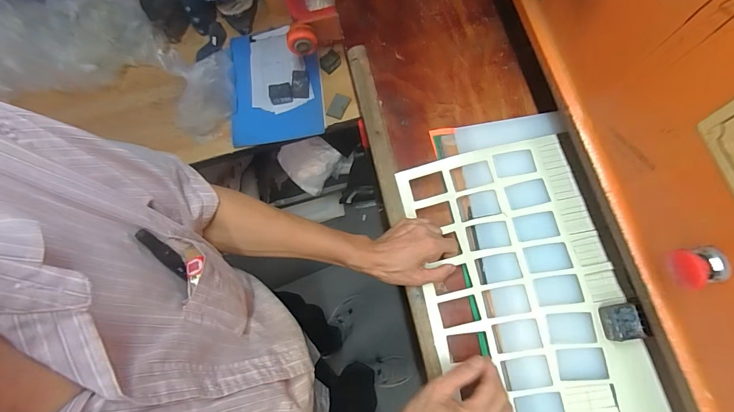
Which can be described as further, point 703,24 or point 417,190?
point 417,190

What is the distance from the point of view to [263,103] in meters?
0.91

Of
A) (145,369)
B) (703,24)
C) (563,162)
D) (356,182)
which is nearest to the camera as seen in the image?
(145,369)

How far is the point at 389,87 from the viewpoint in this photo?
668 millimetres

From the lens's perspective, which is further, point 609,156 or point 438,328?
point 438,328

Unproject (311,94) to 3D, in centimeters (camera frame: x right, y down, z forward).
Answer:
(-13.4, -27.3, 91.0)

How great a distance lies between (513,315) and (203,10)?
3.248 feet

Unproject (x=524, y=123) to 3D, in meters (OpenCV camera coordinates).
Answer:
(0.246, -0.128, 0.575)

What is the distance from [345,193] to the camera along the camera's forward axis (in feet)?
4.85

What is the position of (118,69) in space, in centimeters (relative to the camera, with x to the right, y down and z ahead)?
(-65.9, -36.1, 99.2)

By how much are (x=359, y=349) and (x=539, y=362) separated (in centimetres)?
96.3

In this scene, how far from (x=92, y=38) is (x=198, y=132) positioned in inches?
13.83

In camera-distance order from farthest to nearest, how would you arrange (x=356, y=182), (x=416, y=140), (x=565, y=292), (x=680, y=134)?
(x=356, y=182) > (x=416, y=140) > (x=565, y=292) > (x=680, y=134)

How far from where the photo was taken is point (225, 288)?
0.36 meters

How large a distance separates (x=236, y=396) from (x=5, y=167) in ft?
0.74

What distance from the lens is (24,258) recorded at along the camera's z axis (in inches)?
7.18

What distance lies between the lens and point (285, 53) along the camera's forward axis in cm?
92.8

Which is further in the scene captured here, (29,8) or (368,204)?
(368,204)

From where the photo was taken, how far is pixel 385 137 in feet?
2.03

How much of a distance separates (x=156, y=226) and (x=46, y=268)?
0.14 meters

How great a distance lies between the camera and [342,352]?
4.437 feet

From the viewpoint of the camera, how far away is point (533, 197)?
0.54 metres

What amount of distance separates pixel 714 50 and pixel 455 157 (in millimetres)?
314
